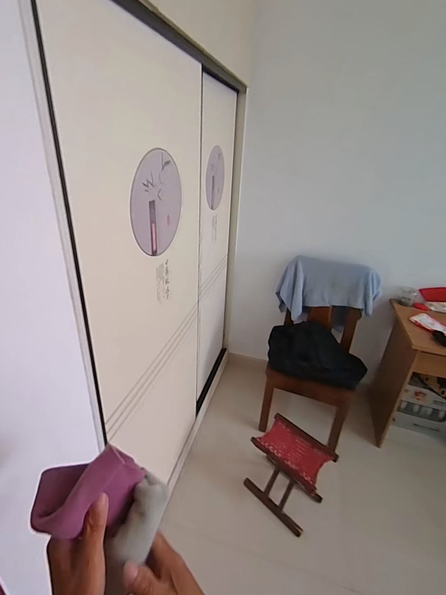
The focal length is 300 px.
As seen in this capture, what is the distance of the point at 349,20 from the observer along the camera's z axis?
128.2 cm

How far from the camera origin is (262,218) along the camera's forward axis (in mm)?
1800

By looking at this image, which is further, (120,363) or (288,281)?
(288,281)

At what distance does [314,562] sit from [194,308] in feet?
3.90

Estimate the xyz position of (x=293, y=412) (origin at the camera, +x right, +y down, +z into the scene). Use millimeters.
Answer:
(457, 737, 2006)

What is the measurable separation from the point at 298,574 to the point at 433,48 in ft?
8.61

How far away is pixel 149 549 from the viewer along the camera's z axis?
1.172 ft

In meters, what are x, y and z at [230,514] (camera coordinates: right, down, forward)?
(0.032, 1.009, 1.463)

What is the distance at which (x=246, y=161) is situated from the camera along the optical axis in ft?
5.96

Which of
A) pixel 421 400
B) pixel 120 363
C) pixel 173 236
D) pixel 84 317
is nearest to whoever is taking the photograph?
pixel 84 317

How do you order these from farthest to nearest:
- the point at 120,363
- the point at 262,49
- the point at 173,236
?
1. the point at 262,49
2. the point at 173,236
3. the point at 120,363

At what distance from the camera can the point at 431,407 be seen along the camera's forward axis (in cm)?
181.9

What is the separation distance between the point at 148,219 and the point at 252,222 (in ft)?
3.70

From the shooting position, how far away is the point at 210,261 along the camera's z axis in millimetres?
1565

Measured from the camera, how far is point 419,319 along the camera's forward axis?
161.2 centimetres

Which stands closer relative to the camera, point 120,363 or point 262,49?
point 120,363

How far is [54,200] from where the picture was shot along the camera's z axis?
48.9 cm

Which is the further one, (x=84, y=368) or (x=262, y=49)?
(x=262, y=49)

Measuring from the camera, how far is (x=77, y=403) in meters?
0.66

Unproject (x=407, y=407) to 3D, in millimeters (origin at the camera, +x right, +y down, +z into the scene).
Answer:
(1125, 667, 1900)

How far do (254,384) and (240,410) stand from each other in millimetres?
172

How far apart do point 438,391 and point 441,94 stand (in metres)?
1.61

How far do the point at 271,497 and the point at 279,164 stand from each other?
1.73 m
